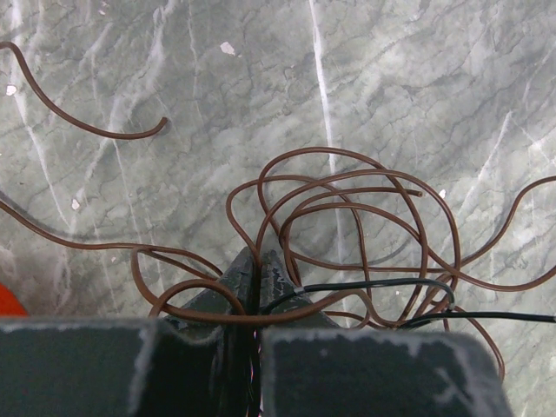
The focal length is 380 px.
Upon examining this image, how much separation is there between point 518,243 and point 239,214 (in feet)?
0.441

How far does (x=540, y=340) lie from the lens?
7.60 inches

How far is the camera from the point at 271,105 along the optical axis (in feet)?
0.469

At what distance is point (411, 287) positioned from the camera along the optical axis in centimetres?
17.2

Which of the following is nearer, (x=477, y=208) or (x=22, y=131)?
(x=22, y=131)

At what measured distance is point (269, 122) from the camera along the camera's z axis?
5.68 inches

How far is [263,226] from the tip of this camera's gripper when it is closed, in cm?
1.1

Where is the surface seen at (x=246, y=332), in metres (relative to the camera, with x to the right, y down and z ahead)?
(-0.006, 0.024, 0.073)

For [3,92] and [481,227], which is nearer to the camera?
[3,92]

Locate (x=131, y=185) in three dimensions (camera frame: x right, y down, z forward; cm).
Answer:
(-5.4, -0.9, 13.8)

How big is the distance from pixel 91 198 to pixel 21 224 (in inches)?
1.03

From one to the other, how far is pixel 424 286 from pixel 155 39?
15.2 centimetres

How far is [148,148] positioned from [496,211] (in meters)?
0.154

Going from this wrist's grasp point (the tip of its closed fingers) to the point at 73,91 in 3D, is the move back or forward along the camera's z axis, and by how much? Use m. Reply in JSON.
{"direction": "back", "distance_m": 0.021}

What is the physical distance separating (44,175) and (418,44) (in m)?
0.150

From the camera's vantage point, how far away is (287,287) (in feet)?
0.328

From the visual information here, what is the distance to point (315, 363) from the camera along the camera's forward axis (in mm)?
32

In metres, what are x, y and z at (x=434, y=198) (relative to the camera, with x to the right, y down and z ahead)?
(0.069, -0.004, 0.164)

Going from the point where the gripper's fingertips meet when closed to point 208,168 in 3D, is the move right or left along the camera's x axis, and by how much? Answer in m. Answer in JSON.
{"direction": "left", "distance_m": 0.020}

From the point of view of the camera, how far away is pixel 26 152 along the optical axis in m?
0.129

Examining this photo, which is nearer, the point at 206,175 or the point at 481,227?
the point at 206,175

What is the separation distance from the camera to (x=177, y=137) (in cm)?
13.9

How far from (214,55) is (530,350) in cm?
21.0

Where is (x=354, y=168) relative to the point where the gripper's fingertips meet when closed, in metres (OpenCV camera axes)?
(0.038, -0.035, 0.006)

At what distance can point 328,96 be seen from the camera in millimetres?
147
